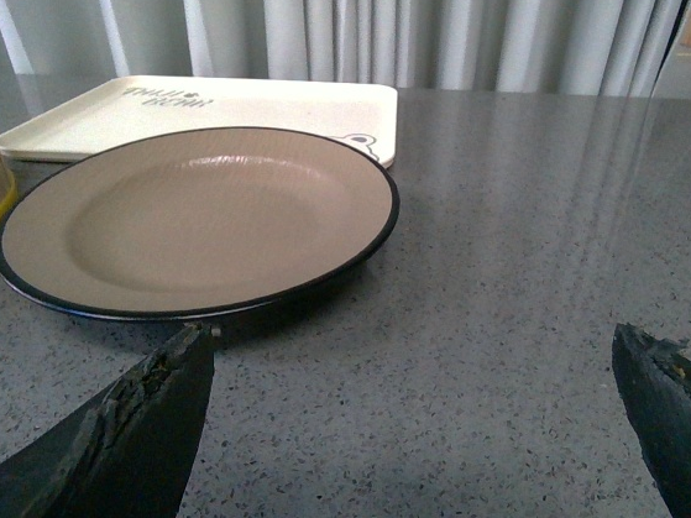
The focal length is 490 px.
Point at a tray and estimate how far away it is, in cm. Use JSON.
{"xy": [137, 106], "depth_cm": 60.9}
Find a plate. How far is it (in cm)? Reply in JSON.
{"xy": [207, 221], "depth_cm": 32.6}
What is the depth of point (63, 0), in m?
0.717
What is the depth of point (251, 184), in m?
0.363
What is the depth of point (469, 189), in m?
0.423
